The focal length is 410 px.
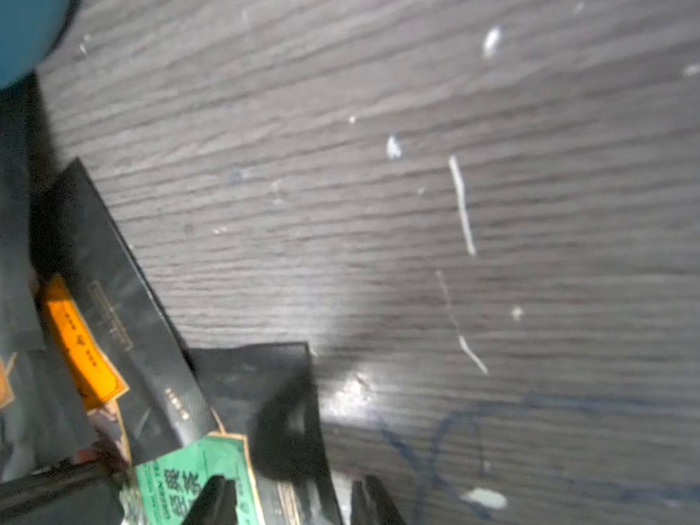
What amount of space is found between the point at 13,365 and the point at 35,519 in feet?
0.13

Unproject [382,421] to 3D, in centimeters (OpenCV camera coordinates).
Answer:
(0.7, 3.3, 9.3)

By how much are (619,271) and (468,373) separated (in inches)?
1.19

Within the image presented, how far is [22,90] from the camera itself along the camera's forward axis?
0.328ft

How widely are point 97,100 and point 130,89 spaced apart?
0.01 m

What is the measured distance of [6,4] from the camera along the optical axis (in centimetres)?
7.6

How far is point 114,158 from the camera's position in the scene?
0.332 ft

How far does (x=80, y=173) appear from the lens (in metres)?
0.10

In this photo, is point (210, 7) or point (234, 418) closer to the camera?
point (210, 7)

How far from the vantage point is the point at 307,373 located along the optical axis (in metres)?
0.10

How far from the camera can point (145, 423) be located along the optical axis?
0.12 metres

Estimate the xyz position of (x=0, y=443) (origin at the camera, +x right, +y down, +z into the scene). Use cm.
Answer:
(-11.2, 5.4, 11.9)

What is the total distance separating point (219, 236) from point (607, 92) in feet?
0.26

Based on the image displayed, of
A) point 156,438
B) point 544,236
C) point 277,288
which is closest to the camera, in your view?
point 544,236

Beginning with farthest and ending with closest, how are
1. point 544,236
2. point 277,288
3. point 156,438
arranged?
1. point 156,438
2. point 277,288
3. point 544,236

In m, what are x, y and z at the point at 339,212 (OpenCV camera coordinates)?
(-0.003, -0.010, 0.084)

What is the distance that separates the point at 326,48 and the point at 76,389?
11.1cm

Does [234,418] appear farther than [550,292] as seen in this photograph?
Yes

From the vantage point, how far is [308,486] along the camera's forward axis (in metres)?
0.10

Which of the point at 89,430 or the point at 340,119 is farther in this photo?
the point at 89,430

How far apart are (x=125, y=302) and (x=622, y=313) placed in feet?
0.37

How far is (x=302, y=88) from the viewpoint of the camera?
0.261 ft

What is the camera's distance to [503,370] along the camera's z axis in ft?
0.26
